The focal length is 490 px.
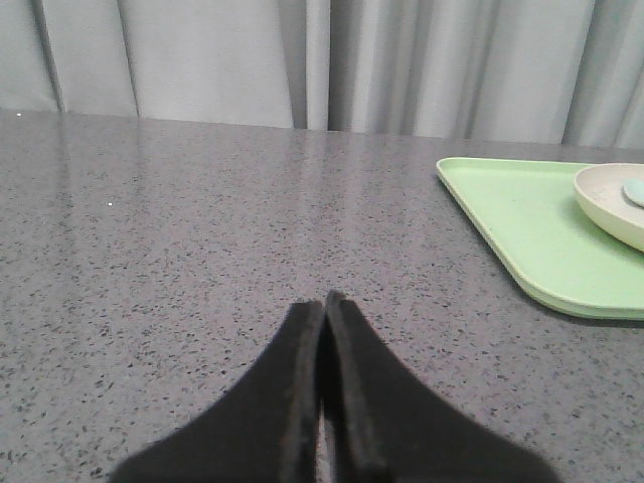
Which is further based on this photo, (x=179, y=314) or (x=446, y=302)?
(x=446, y=302)

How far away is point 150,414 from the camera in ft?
0.643

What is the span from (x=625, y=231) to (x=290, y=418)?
0.342m

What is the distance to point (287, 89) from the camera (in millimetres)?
617

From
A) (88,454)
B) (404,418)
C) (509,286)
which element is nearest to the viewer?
(404,418)

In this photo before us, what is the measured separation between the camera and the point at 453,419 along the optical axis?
7.0 centimetres

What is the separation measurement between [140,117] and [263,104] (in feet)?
0.512

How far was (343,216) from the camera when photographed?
38.4 centimetres

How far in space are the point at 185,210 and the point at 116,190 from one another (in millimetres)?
70

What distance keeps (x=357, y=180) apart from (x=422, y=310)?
0.689ft

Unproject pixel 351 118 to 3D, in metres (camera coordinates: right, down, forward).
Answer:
(0.037, -0.131, 0.641)

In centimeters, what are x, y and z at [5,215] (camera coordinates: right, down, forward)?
(-22.1, -0.2, 34.7)

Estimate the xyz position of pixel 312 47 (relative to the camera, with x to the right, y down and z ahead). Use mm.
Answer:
(-12, -205, 592)

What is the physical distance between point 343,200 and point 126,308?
0.208 meters

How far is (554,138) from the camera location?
65.5cm

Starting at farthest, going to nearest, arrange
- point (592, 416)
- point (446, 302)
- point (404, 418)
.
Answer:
1. point (446, 302)
2. point (592, 416)
3. point (404, 418)

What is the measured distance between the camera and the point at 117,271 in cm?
29.1

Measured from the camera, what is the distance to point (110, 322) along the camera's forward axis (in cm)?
24.7

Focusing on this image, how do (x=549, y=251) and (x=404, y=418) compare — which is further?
(x=549, y=251)

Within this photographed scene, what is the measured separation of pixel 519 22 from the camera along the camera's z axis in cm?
59.9

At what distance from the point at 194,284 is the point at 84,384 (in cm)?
8.6

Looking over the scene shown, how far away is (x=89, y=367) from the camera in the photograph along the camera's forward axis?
217 millimetres
